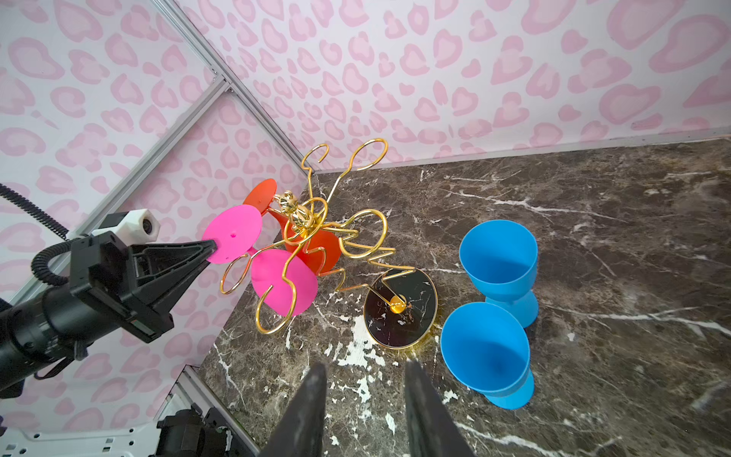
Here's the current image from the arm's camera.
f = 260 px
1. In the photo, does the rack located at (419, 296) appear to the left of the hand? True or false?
False
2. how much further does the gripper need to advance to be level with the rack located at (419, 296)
Approx. 319 mm
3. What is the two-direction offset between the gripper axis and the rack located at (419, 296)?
105 mm right, 233 mm down
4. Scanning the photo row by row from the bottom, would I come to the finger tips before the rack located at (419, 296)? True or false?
True
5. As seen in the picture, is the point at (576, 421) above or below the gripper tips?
Below
